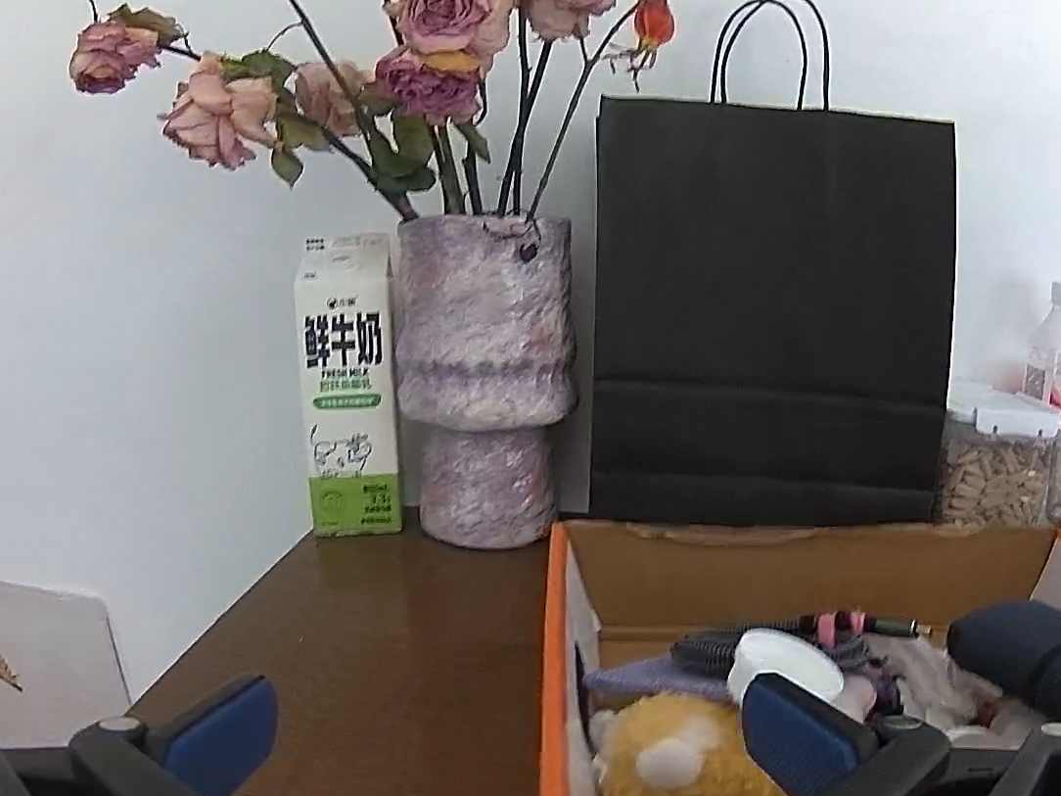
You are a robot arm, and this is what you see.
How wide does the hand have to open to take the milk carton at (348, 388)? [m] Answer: 0.071 m wide.
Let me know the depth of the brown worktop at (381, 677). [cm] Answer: Depth: 38.0 cm.
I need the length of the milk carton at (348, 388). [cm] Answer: Around 23.4 cm, longest side.
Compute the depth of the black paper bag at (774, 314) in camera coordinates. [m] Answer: I'd estimate 0.457 m.
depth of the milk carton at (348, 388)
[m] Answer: Somewhere near 0.535 m.
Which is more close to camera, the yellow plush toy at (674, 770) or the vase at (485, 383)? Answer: The nearer one is the yellow plush toy.
